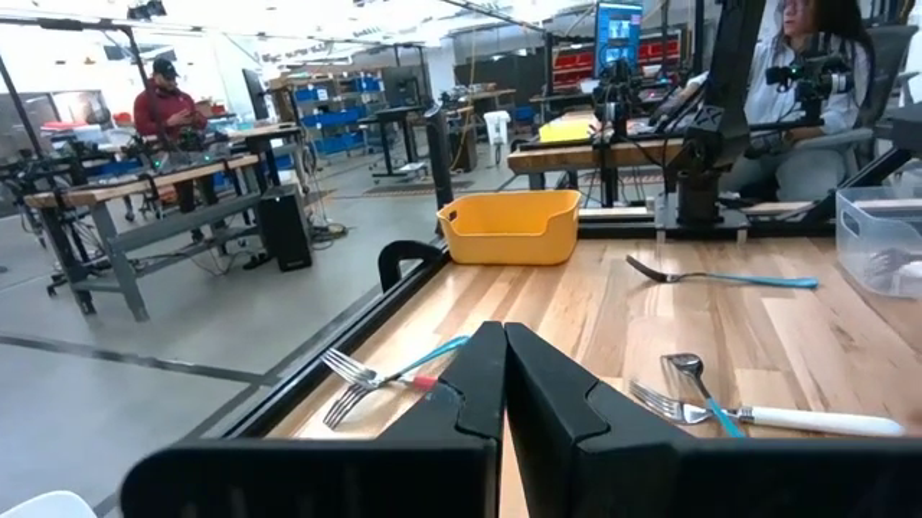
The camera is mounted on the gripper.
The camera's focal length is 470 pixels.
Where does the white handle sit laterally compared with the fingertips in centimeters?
23.0 right
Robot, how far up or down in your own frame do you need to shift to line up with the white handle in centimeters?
15.4 down
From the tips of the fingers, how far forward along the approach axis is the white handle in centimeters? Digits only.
16.3
